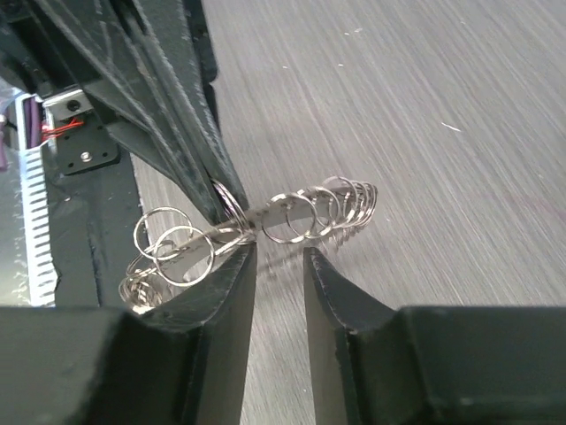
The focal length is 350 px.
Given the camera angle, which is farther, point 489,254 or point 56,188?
point 56,188

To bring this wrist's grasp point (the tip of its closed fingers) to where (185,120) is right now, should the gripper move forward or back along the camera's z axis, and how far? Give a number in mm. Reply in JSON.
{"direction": "back", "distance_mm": 33}

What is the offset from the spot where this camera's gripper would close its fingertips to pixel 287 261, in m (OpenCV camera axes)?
(0.006, 0.033, 0.209)

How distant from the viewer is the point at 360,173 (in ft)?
1.289

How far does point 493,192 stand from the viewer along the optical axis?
0.381 m

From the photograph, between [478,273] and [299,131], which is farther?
[299,131]

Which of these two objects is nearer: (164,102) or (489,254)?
(164,102)

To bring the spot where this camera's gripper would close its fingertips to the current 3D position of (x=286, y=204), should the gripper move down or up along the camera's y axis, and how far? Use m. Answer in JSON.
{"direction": "up", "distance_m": 0.021}

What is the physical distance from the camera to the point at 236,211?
12.6cm

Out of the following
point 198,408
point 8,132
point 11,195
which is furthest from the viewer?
point 8,132

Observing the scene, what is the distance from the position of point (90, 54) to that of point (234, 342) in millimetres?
96

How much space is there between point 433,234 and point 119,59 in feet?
1.115

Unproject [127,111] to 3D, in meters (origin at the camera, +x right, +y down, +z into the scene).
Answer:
(-0.060, -0.039, 0.132)

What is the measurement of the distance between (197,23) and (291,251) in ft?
0.819

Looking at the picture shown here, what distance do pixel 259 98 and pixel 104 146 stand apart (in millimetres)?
194

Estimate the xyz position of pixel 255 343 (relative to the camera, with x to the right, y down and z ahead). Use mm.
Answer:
(-28, 126, 332)

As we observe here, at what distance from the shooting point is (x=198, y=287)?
9.5 centimetres

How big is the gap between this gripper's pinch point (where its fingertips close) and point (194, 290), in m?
0.060

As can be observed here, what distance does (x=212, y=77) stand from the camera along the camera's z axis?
6.82 inches

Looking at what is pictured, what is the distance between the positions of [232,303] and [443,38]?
50.8cm

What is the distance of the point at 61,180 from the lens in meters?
0.397

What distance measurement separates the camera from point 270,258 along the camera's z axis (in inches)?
14.19

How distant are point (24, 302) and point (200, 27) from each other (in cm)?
34.7

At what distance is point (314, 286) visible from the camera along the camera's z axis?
0.099 metres

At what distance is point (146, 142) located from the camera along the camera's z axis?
5.98 inches

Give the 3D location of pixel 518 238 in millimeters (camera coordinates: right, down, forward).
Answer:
(247, 28, 361)

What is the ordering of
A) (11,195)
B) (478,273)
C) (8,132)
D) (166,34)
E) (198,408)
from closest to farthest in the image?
(198,408) → (166,34) → (478,273) → (11,195) → (8,132)
